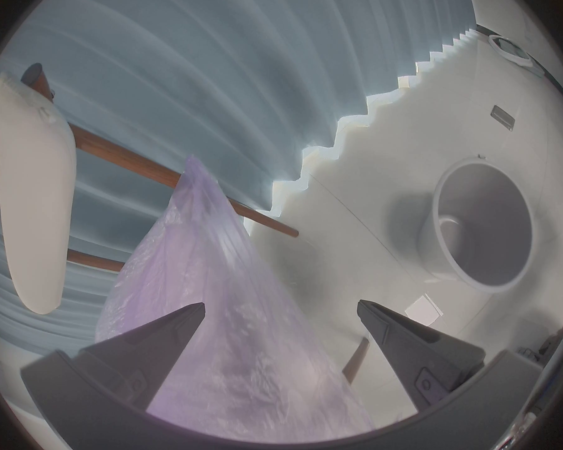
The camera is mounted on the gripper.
Operator: Can you tell me whether point [255, 173] or point [270, 110] is closer to the camera?
Robot: point [270, 110]
Operator: Please compare point [222, 126] and point [268, 208] and say which is nearer to the camera.
Robot: point [222, 126]
Operator: Find the difference in distance from the camera, point [340, 163] versus point [201, 113].
Robot: 22.5 cm
Operator: Using depth, how far is point [255, 173] from point [361, 340]?
Robot: 65.9 cm
